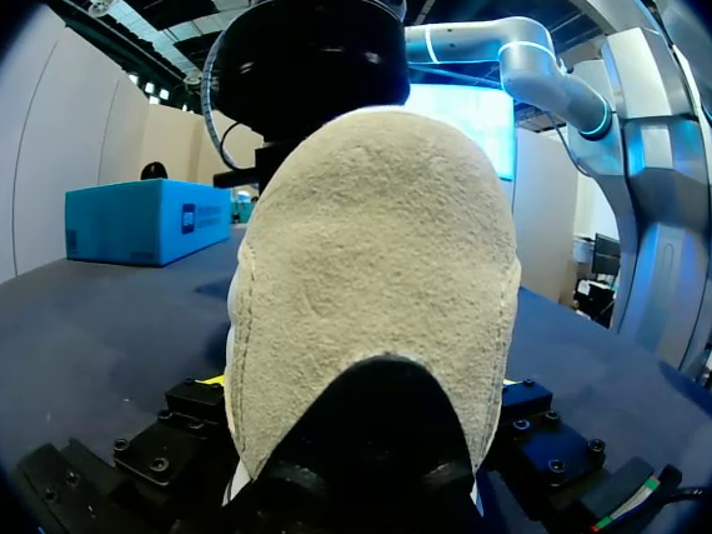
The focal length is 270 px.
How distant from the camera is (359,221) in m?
0.063

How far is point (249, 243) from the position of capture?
2.74 inches

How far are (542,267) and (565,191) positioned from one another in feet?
2.707

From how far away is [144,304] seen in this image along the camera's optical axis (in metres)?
0.210

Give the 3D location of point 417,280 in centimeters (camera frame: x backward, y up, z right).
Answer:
(-6.1, -0.3, 1.5)

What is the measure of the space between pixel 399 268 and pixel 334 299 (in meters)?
0.017

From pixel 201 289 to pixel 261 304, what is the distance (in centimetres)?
27.0

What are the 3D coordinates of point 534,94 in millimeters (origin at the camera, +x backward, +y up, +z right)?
(-329, 322, 329)

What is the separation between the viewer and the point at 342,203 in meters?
0.064

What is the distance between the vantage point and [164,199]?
32.6cm

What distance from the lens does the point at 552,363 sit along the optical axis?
17.2 cm

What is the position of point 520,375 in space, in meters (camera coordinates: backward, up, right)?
(-0.159, -0.082, 0.124)

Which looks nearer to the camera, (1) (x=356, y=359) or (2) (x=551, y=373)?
(1) (x=356, y=359)

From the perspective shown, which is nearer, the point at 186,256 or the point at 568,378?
the point at 568,378

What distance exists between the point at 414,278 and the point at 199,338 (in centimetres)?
18.7

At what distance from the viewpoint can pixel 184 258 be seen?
411 mm

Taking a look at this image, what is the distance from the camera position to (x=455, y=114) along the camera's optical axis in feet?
4.822

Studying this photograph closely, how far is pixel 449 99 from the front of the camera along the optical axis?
1454 millimetres

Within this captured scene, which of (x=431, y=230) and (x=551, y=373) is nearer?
(x=431, y=230)

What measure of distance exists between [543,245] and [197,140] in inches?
145.69

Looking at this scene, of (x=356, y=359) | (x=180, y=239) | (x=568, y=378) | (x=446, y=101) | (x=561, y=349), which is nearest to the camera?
(x=356, y=359)

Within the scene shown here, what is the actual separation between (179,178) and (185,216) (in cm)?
234.1

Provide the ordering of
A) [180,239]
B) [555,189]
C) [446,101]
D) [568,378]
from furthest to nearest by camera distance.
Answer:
[555,189], [446,101], [180,239], [568,378]
